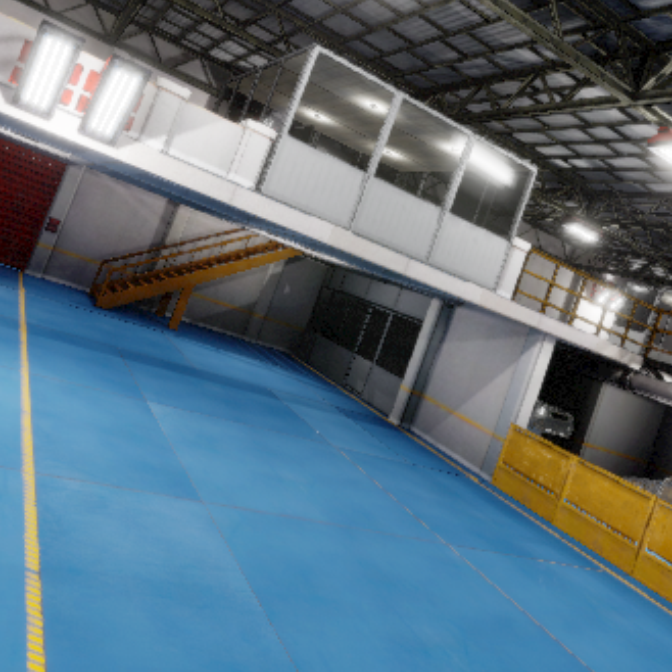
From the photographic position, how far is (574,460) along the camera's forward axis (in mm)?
14202

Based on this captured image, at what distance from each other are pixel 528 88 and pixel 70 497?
1320 centimetres

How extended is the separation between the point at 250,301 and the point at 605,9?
56.3 feet

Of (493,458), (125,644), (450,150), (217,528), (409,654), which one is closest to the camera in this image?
(125,644)

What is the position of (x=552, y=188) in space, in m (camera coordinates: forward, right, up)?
(23.10, 7.89, 5.40)

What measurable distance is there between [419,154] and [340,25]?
12.6 feet

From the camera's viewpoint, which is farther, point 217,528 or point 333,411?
point 333,411

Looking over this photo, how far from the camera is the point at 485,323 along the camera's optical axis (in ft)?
58.0

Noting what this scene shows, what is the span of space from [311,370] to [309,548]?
15.5 metres

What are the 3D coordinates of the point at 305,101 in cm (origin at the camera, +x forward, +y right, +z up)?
(1550, -75, 583)

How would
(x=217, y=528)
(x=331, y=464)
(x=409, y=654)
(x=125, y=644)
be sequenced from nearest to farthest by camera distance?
(x=125, y=644) < (x=409, y=654) < (x=217, y=528) < (x=331, y=464)

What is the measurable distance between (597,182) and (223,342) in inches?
528

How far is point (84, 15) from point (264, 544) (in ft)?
63.2

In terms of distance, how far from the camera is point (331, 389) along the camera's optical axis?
69.9 feet

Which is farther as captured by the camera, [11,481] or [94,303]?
[94,303]

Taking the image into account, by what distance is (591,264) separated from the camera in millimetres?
32479

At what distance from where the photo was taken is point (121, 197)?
22178 mm

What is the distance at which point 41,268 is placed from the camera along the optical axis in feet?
70.6

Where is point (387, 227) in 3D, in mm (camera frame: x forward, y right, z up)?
(13107, 1047, 2246)

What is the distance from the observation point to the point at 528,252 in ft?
48.7

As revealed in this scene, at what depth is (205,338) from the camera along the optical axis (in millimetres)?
22032

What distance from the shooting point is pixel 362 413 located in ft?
62.2

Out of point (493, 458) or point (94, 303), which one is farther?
point (94, 303)
